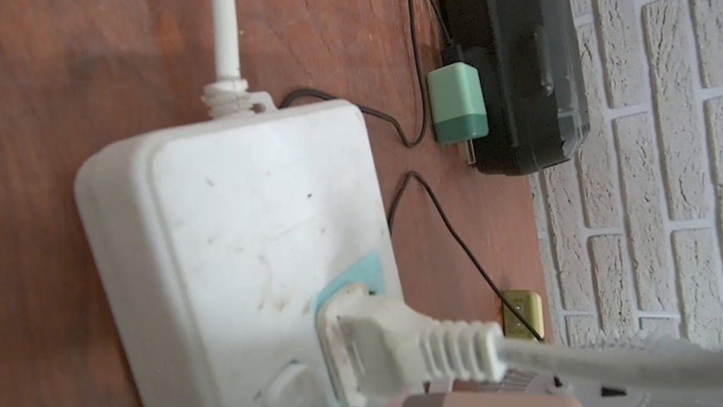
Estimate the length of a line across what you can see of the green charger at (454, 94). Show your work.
Physical span ~ 4.7 cm
Endpoints: (449, 64), (463, 141)
Span in the image = sqrt((463 - 449)**2 + (141 - 64)**2) = 78 px
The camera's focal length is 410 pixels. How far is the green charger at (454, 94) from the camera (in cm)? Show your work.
Depth = focal length * physical span / span in the image = 410 * 4.7 / 78 = 24.7 cm
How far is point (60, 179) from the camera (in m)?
0.082
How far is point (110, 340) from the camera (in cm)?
8.9
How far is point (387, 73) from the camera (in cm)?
21.3
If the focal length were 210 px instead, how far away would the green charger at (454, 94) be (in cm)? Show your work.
Depth = focal length * physical span / span in the image = 210 * 4.7 / 78 = 12.7 cm
